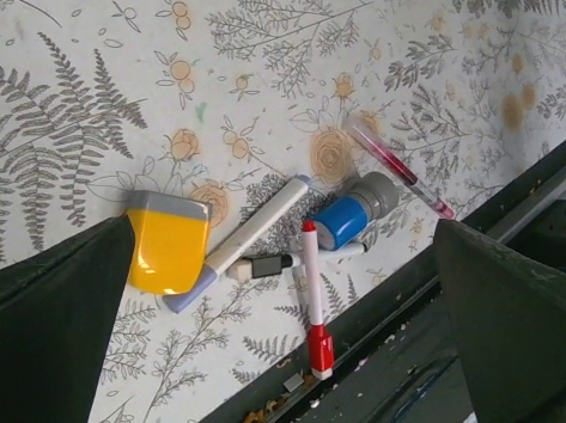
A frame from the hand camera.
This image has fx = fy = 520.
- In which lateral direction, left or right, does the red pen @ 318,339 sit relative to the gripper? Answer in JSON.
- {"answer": "right"}
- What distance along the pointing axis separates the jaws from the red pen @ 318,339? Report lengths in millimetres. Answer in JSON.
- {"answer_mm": 50}
